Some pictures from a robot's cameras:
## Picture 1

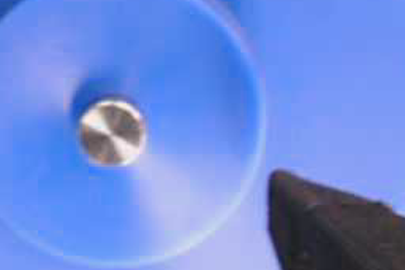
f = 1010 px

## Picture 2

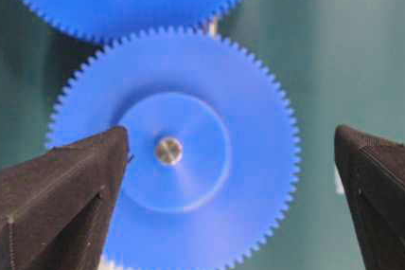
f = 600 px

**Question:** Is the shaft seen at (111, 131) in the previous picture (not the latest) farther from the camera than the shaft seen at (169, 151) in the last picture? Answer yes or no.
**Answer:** No.

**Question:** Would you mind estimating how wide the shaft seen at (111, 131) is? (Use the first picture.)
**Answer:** 0.012 m.

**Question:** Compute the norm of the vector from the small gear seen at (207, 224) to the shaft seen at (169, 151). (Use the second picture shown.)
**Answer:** 0.040 m.

